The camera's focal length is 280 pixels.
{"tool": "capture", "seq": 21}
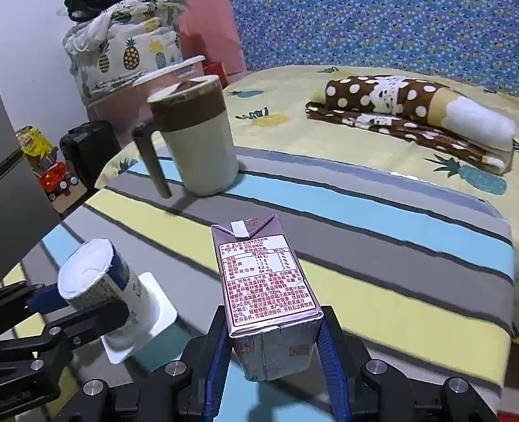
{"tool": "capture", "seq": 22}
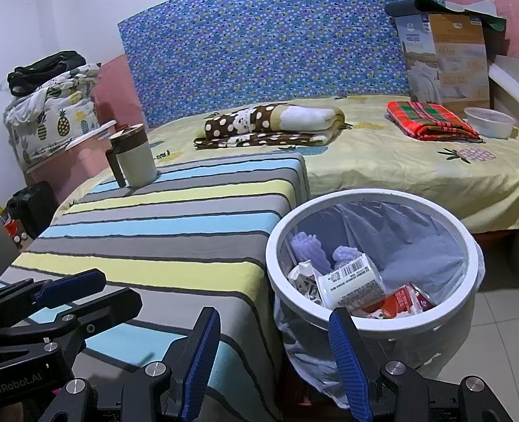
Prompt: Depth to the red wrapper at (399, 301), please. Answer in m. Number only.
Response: 0.255

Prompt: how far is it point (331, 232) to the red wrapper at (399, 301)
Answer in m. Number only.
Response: 0.162

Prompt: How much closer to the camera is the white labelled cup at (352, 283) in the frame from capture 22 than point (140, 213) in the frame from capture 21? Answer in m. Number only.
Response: 0.084

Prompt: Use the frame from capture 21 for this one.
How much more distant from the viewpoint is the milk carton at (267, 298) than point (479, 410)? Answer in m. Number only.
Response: 0.066

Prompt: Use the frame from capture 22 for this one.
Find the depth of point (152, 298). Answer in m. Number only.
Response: 0.285

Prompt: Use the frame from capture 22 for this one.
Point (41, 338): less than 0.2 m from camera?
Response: yes

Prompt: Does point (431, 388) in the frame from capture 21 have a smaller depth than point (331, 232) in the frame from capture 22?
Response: yes

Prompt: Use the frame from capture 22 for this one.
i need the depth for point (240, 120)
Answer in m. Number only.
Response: 0.944

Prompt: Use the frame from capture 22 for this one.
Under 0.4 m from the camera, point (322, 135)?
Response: no

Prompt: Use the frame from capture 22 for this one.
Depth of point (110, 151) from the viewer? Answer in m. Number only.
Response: 0.531

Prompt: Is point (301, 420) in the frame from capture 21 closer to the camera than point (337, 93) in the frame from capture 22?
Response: yes

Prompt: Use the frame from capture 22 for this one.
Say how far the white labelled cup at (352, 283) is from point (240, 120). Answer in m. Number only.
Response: 0.795

